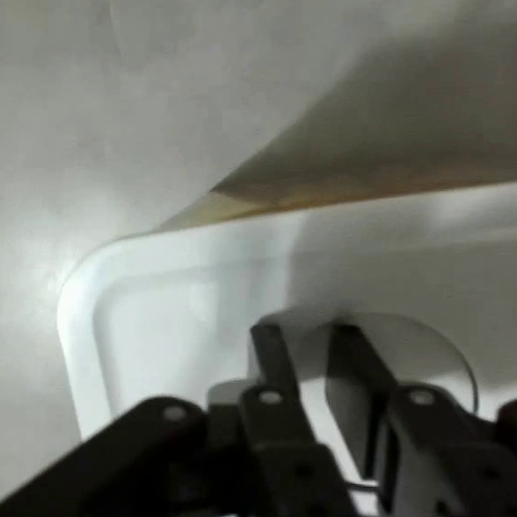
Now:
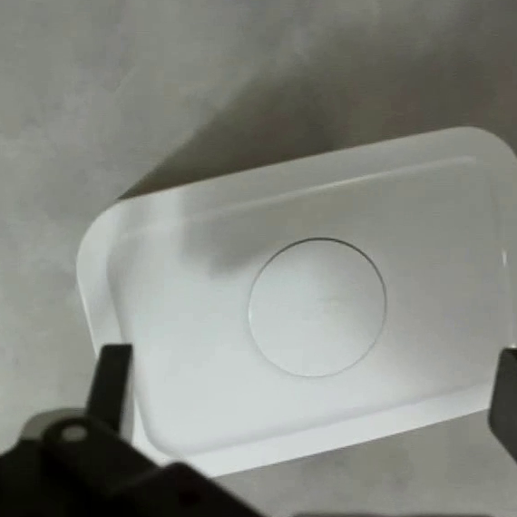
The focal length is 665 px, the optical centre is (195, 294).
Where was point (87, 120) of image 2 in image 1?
[222, 46]
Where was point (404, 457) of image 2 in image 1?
out of view
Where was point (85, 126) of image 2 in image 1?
[220, 54]
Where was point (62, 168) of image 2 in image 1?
[192, 105]
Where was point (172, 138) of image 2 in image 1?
[326, 65]
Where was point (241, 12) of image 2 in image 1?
out of view
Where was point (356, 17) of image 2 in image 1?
out of view
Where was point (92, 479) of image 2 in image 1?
on the gripper
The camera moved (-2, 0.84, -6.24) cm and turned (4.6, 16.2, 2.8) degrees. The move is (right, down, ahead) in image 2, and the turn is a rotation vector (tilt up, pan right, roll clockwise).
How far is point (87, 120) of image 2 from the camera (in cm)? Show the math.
Same point in image 1: (222, 46)
Lens distortion: small
With the camera's turn undone = (222, 46) rotated by (-4.6, -16.2, -2.8) degrees = (21, 102)
Disparity in x = 21 − 87 = -66 px
Pixels from centre = 21 − 195 = -174 px
Depth = (focal length × move right − pixels from centre × move ahead) / disparity = (665 × (-2) − (-174) × (-6.24)) / (-66) = (-1330 − 1085.76) / (-66) = -2415.76 / (-66) = 36.6 cm
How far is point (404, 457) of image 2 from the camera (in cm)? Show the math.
Same point in image 1: out of view, so can't triangulate
Depth ≈ 42.4 cm
